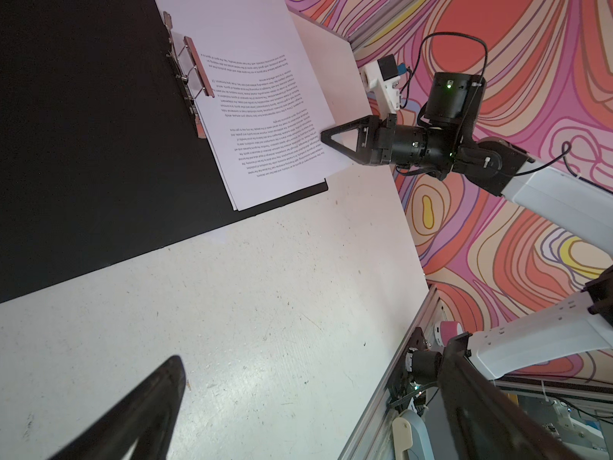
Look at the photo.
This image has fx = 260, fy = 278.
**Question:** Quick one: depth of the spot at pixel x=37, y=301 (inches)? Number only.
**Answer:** 7.6

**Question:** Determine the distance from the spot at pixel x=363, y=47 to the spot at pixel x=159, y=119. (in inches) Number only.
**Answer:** 27.5

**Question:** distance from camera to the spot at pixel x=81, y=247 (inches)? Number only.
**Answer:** 8.4

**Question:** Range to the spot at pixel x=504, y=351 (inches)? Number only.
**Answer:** 16.3

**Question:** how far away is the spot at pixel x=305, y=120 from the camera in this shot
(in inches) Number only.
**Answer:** 19.0

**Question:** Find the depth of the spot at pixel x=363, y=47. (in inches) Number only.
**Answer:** 29.7

